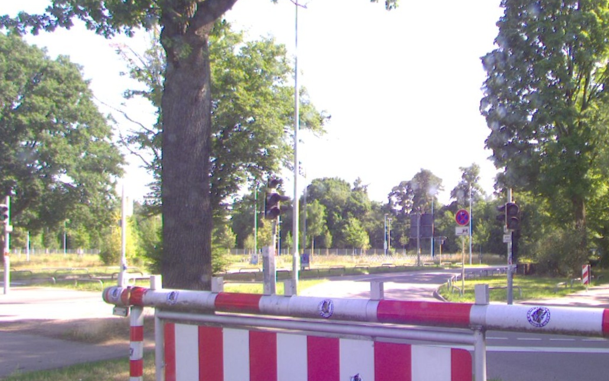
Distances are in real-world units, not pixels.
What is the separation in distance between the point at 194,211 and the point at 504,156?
30.6m

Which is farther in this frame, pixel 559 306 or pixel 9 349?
pixel 559 306

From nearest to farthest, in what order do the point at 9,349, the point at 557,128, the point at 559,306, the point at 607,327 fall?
the point at 9,349
the point at 607,327
the point at 559,306
the point at 557,128

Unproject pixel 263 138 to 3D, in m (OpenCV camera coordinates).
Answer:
(-1.88, -2.40, 29.06)

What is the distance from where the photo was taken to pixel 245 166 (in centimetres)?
3402

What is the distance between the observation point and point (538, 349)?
30.7 ft

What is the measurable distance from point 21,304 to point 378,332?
1135 cm

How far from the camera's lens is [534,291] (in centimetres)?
2181

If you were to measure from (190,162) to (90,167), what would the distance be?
1786 inches

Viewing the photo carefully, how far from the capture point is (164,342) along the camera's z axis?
30.3 feet

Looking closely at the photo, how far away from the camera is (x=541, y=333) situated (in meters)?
11.9

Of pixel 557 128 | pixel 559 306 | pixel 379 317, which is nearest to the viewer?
pixel 379 317

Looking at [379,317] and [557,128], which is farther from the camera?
[557,128]

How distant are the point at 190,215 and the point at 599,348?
25.4 ft

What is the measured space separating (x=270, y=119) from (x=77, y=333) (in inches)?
755

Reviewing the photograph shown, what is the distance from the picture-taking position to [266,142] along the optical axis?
2970 cm

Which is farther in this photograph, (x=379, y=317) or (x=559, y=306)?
(x=559, y=306)

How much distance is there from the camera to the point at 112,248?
175ft

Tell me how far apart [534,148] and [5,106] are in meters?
40.7

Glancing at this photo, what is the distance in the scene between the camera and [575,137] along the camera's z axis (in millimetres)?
30968

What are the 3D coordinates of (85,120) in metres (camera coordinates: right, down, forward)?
(-17.80, -5.41, 51.72)

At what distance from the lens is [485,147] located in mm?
37514

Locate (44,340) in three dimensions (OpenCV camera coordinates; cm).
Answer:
(-404, 229, 965)
